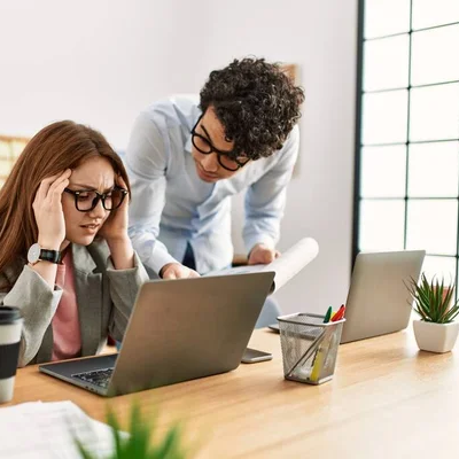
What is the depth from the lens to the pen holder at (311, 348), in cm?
117.7
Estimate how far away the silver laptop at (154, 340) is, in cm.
109.0
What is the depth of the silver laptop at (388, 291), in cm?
153.4
